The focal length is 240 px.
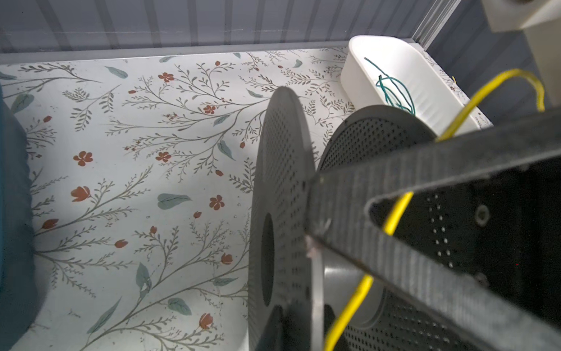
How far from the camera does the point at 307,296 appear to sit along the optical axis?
0.220 feet

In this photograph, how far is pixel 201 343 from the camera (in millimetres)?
213

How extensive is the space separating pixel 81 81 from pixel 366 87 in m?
0.377

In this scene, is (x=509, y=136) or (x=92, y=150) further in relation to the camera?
(x=92, y=150)

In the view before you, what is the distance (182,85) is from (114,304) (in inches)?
10.22

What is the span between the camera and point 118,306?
21.6 cm

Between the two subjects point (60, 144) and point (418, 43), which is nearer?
point (60, 144)

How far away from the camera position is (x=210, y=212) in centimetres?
27.3

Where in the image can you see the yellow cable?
(396, 211)

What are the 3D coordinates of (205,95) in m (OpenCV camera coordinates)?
(-0.104, -0.104, 0.355)

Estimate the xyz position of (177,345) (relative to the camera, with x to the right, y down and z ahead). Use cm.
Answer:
(-8.5, 13.4, 21.0)

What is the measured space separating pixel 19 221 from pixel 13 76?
0.655ft

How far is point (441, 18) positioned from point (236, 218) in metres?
0.707

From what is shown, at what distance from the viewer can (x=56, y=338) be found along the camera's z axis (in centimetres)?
19.9

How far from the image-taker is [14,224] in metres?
0.192

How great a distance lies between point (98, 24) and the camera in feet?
1.182

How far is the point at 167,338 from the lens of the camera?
0.211m

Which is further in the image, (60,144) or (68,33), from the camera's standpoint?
(68,33)
